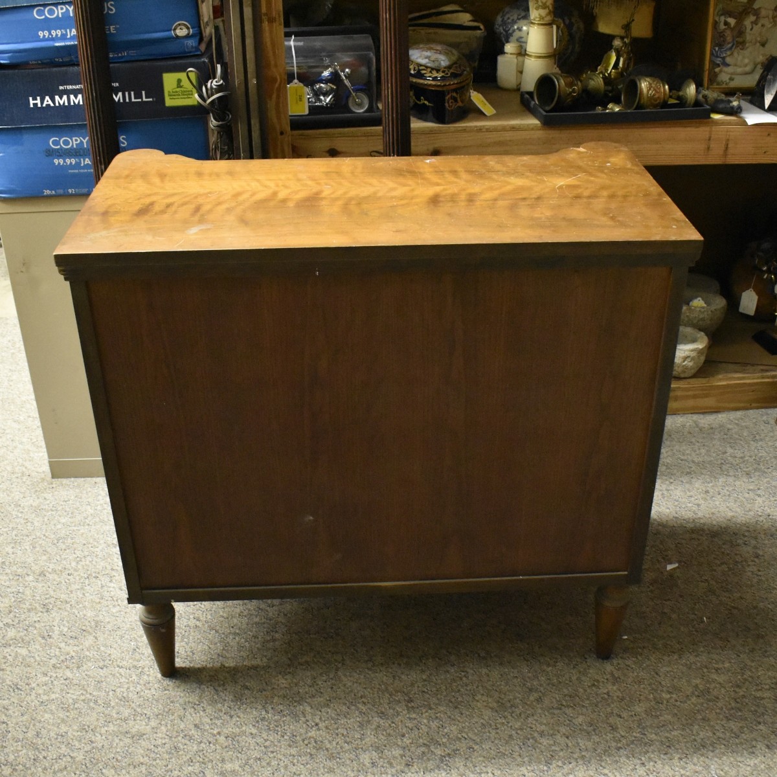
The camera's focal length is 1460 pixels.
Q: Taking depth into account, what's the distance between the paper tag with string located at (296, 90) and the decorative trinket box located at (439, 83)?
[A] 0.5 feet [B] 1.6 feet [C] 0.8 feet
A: C
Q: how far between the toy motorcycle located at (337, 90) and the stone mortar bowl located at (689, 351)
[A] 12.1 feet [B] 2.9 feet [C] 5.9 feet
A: B
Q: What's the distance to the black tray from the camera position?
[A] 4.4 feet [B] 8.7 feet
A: B
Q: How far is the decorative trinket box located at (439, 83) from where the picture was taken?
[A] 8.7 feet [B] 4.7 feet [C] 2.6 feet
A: A
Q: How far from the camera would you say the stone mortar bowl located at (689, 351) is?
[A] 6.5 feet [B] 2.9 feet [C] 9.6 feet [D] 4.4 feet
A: C
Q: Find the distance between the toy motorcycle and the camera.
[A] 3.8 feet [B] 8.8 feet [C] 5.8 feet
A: B
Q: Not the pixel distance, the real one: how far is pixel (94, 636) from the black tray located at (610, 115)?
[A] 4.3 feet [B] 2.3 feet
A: A
